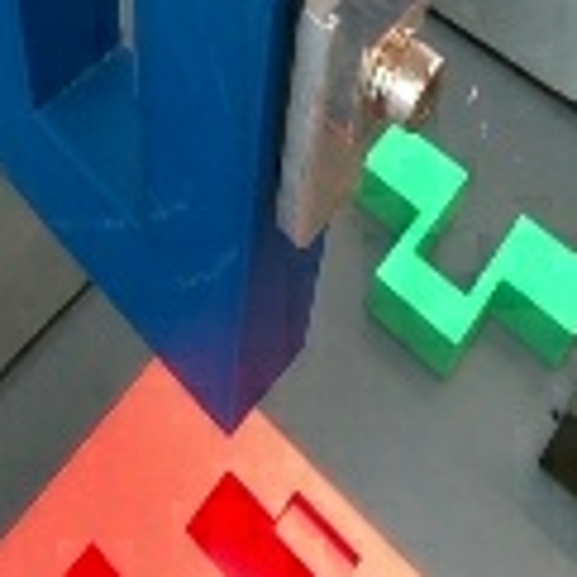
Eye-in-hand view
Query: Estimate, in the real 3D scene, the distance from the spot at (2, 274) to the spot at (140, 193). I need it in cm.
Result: ~30.1 cm
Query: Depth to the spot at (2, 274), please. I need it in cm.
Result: ~44.8 cm
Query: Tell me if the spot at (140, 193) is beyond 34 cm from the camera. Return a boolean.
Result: false
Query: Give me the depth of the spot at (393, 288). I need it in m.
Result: ~0.482 m
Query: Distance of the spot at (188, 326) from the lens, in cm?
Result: ~18.2 cm
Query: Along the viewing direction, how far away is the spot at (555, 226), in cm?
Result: ~56.1 cm
